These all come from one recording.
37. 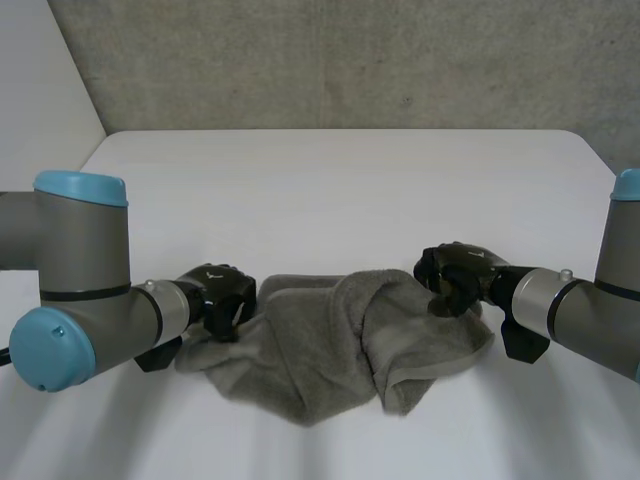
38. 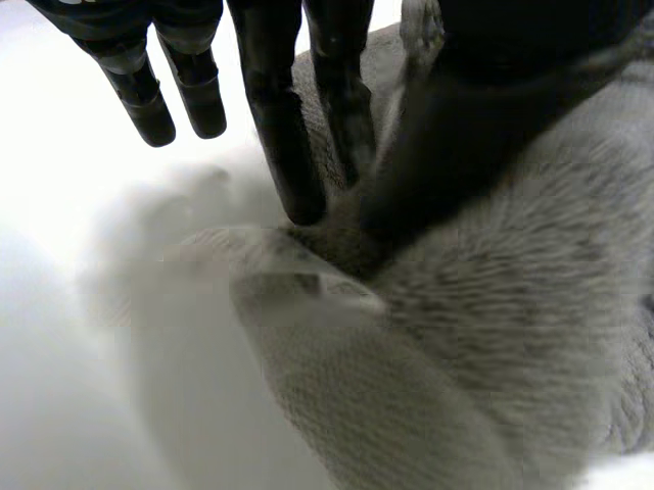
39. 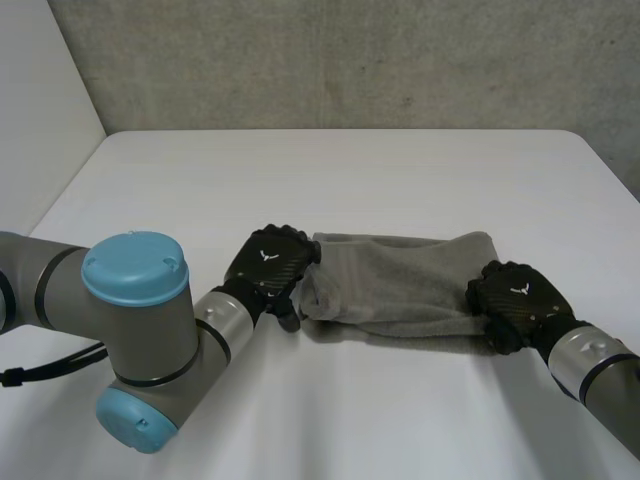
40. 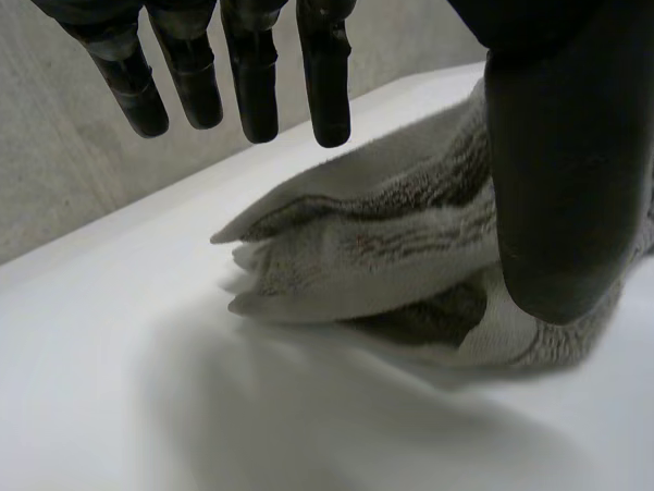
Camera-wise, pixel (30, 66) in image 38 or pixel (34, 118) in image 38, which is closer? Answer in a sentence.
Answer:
That would be pixel (34, 118) in image 38.
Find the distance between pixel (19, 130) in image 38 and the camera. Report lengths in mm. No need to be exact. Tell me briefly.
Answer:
Estimated at 261 millimetres.
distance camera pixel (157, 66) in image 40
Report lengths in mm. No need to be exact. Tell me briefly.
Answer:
628 millimetres, roughly.
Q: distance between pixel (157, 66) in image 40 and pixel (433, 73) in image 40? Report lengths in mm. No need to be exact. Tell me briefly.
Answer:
Roughly 513 millimetres.
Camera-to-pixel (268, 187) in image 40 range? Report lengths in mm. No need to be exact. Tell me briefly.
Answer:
480 millimetres or so.
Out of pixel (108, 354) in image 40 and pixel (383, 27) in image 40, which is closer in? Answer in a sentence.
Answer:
It's pixel (108, 354) in image 40.
